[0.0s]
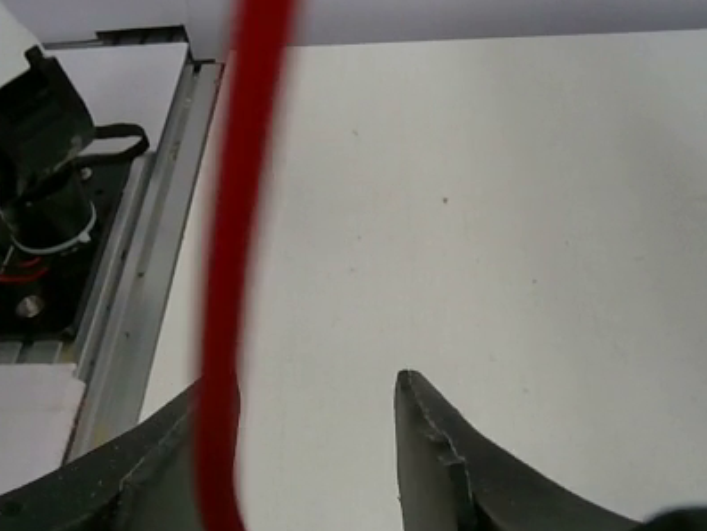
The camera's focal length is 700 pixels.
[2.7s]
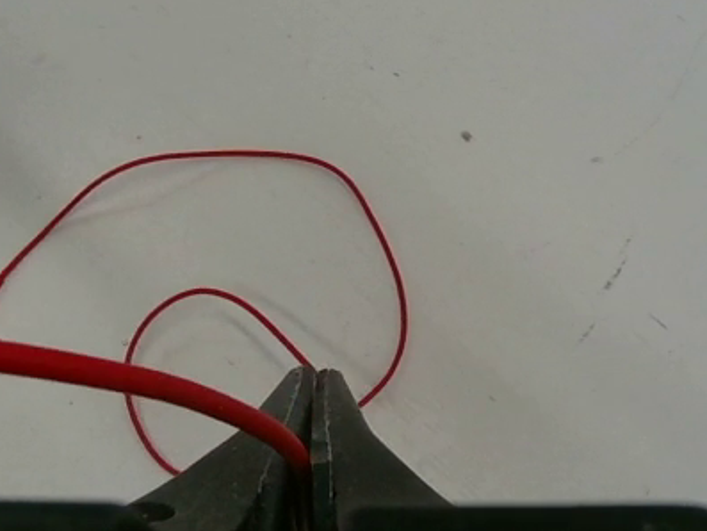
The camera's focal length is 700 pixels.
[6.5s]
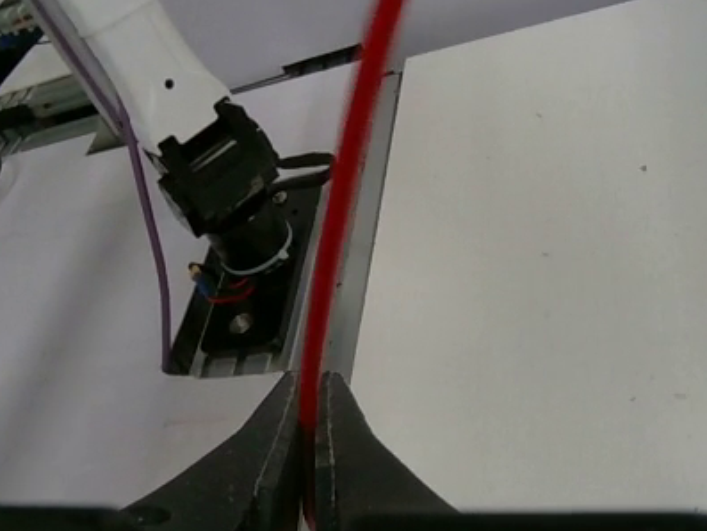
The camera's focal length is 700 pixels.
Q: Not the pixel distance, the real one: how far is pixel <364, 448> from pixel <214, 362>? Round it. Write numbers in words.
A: forty-six centimetres
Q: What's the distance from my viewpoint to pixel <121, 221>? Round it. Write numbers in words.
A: seventy-five centimetres
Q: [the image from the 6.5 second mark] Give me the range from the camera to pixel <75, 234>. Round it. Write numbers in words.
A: seventy-seven centimetres
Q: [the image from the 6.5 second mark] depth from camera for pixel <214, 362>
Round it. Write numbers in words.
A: fifty-four centimetres
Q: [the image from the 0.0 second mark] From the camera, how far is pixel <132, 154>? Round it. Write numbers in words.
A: sixty-two centimetres
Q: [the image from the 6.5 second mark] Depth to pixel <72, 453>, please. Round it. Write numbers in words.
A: fifty-three centimetres
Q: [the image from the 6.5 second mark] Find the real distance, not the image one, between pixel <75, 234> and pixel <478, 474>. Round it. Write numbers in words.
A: fifty-five centimetres
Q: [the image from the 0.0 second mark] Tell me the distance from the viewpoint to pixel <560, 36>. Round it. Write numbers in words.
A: seventy-four centimetres
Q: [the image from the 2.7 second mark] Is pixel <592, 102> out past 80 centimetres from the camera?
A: no
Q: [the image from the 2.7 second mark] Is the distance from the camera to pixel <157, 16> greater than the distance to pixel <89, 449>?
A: yes
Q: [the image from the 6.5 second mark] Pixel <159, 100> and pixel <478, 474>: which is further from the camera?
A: pixel <159, 100>
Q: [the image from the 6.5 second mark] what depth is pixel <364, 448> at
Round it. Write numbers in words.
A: ten centimetres
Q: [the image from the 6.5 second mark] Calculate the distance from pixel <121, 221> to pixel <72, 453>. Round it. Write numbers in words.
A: twenty-nine centimetres
